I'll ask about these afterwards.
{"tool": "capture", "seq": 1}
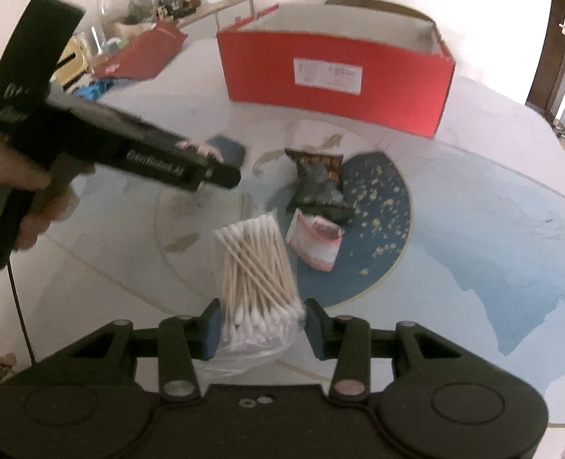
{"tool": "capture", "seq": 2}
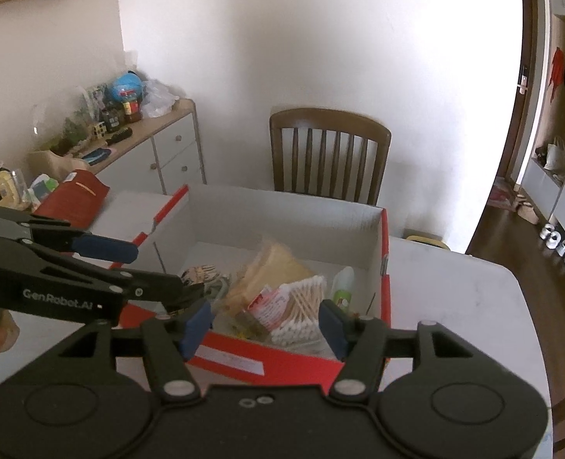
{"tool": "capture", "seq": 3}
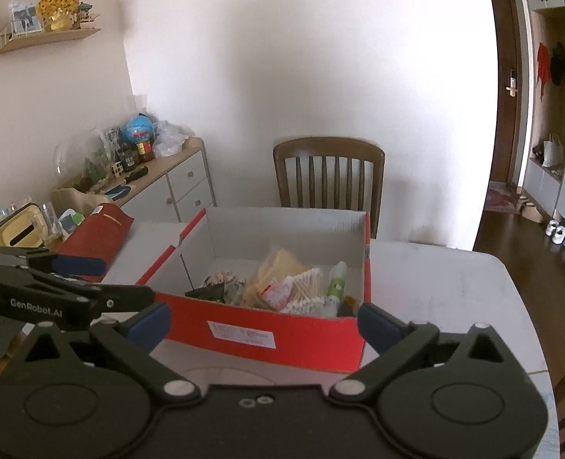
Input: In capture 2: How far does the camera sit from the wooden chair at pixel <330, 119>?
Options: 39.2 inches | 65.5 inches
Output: 39.2 inches
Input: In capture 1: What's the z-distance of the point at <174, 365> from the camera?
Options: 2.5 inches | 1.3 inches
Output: 2.5 inches
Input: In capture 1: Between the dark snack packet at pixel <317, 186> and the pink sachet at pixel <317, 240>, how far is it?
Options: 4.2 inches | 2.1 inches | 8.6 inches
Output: 2.1 inches
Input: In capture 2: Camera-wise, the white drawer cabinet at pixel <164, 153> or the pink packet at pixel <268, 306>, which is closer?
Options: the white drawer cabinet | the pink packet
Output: the pink packet
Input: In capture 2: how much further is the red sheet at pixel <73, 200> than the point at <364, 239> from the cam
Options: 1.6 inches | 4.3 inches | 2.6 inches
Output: 4.3 inches
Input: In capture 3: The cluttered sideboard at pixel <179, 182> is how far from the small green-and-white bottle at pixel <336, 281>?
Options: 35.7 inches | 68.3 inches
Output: 35.7 inches
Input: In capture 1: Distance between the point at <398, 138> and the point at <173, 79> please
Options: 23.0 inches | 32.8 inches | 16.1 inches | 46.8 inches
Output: 16.1 inches
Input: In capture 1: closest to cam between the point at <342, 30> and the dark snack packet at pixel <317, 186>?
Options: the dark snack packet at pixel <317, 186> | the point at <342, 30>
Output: the dark snack packet at pixel <317, 186>
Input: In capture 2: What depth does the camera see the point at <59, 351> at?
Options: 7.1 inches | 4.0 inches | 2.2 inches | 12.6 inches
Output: 2.2 inches
